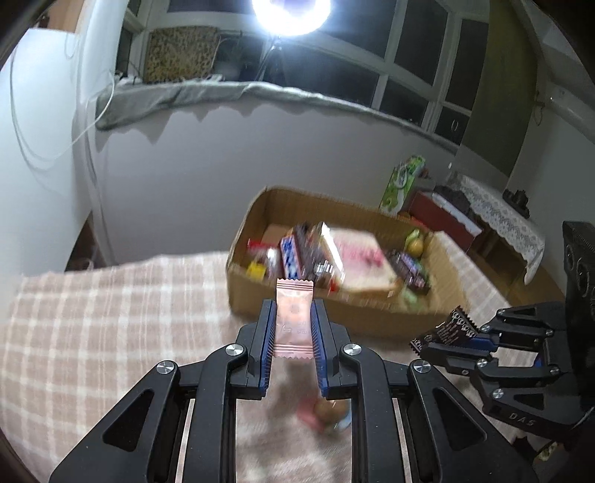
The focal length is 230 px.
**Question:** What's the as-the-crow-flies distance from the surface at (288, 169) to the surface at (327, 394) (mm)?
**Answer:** roughly 690 millimetres

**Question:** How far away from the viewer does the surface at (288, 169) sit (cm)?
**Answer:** roughly 69.1 centimetres

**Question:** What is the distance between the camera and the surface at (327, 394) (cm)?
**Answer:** roughly 6.8 centimetres

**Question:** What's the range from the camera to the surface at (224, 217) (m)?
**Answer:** roughly 0.709 metres

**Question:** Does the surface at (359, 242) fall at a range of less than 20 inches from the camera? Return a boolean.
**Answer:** true

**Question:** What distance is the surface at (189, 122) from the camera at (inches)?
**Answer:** roughly 19.0 inches

